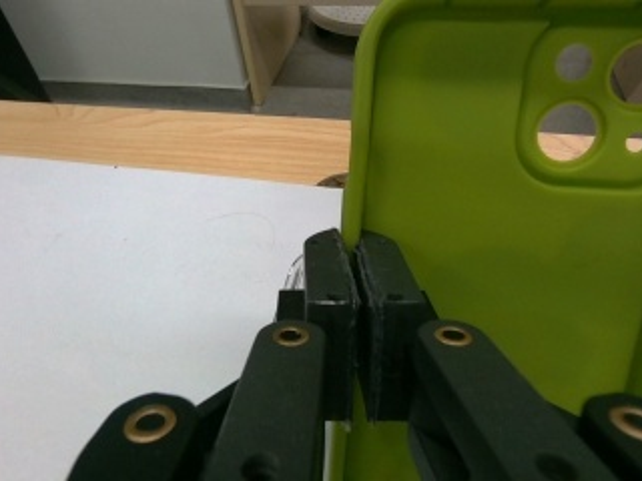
Question: Do you think the spot at pixel (211,159) or the lime-green phone case seen at (526,261) is closer to the camera?
Answer: the lime-green phone case seen at (526,261)

Question: How far back from the lens is the spot at pixel (179,227)?
Answer: 23.4 cm

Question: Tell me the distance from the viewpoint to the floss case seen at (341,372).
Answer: There isn't a floss case in this view.

Question: does the camera sit more than 67 cm from the spot at pixel (173,45)
Answer: yes

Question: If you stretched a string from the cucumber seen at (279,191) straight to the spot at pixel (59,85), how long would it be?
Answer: I'd need a view that shows the cucumber, and this one doesn't.

